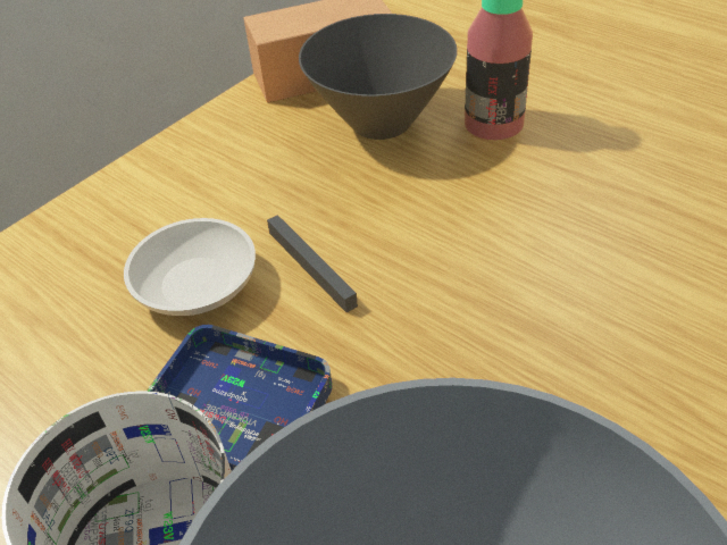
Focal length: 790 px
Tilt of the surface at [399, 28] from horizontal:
64°
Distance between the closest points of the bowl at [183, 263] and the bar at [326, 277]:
24 mm
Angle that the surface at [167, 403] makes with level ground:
90°
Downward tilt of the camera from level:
45°
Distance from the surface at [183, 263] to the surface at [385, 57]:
257 mm
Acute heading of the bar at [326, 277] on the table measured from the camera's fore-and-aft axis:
32°
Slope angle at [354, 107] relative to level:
62°
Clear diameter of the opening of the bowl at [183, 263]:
81 mm
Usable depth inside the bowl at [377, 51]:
61 mm
